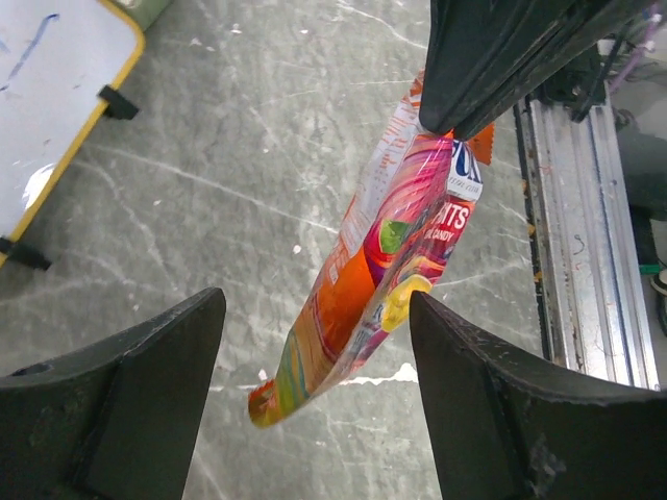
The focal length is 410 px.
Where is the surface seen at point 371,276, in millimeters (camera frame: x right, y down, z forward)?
(13, 8, 136)

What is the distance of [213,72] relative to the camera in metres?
0.39

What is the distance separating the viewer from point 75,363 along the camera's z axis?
0.08 meters

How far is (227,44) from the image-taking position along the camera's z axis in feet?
1.30

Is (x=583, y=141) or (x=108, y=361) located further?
(x=583, y=141)

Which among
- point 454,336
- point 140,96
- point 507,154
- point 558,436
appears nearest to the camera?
point 558,436

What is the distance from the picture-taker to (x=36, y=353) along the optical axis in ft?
1.08

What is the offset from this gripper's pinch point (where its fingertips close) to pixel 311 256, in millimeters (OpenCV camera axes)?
(-20, -15, 218)

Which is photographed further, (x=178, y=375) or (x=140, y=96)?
(x=140, y=96)

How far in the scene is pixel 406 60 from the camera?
0.41 m

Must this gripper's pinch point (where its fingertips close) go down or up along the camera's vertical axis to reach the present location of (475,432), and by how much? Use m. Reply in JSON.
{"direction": "down", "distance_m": 0.017}

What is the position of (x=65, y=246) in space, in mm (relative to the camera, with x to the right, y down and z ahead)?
(-230, -5, 347)

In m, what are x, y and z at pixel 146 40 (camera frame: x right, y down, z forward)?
(-0.179, -0.205, 0.389)

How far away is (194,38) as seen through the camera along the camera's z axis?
0.40 m

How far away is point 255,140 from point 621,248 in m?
0.37

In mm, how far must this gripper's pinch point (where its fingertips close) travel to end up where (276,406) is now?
45

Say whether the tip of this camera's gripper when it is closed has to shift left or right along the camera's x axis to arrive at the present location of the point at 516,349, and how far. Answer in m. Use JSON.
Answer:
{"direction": "right", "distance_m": 0.043}

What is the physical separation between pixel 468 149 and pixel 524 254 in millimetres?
275

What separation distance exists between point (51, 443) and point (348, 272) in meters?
0.10

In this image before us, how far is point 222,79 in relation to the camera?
1.278ft

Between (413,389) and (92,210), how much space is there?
321 millimetres

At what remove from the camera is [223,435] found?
0.33 m

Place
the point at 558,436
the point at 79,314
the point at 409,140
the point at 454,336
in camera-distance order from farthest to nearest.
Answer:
1. the point at 79,314
2. the point at 409,140
3. the point at 454,336
4. the point at 558,436

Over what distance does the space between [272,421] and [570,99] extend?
435mm

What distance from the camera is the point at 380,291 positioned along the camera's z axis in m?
0.14

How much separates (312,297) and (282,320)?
0.20 m
